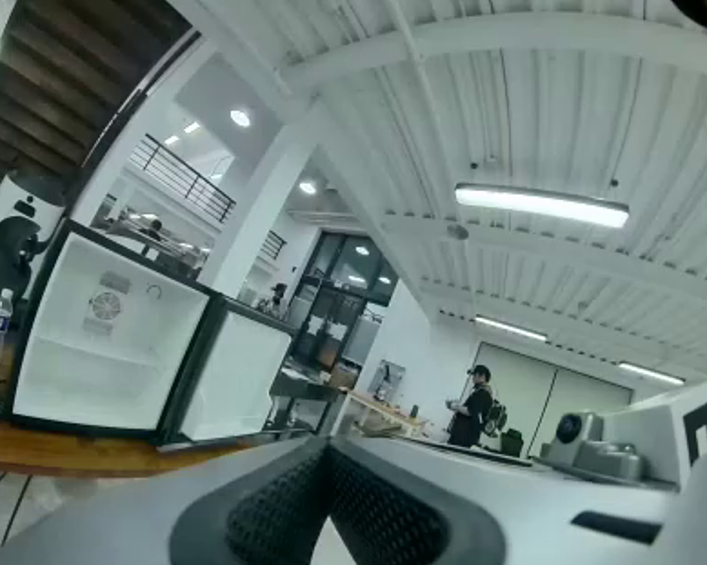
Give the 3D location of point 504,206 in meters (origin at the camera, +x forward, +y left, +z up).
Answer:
(1.702, -0.993, 0.512)

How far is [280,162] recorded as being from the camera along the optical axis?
177.5 centimetres

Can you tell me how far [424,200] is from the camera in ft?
8.796

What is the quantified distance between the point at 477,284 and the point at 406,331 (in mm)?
1668

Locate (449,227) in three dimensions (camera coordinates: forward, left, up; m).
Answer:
(2.273, -0.811, 0.464)

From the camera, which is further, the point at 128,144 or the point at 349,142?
the point at 349,142

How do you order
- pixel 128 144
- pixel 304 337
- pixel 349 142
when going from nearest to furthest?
pixel 128 144 → pixel 349 142 → pixel 304 337

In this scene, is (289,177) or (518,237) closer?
(289,177)

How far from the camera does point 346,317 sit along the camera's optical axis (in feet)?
16.223

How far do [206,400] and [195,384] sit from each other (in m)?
0.070

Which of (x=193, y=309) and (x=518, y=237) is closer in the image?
(x=193, y=309)

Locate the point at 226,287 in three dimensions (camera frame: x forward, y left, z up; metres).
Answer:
(1.591, 0.786, -0.025)

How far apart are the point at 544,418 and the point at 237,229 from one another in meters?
5.947

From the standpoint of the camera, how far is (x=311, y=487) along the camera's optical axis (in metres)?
0.083

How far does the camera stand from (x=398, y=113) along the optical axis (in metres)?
1.819

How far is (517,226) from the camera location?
240.4 cm

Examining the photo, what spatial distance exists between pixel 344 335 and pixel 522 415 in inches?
149.57

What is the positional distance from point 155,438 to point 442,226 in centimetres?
286.2

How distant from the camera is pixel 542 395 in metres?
4.533

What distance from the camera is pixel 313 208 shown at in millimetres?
4796

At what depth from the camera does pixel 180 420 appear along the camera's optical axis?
0.587 m

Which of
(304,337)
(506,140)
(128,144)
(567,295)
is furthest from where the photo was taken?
(304,337)

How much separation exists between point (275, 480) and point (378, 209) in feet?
9.990
